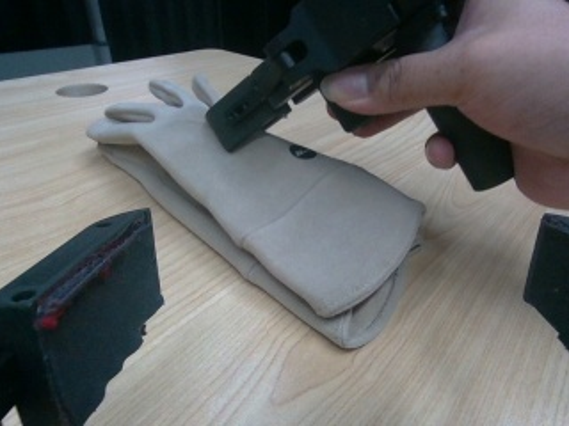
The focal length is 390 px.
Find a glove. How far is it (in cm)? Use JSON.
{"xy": [304, 220], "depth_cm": 18.7}
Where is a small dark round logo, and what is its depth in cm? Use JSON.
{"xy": [301, 153], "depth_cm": 20.5}
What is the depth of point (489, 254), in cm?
21.5
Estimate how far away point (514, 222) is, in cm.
24.3
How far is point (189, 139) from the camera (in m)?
0.22
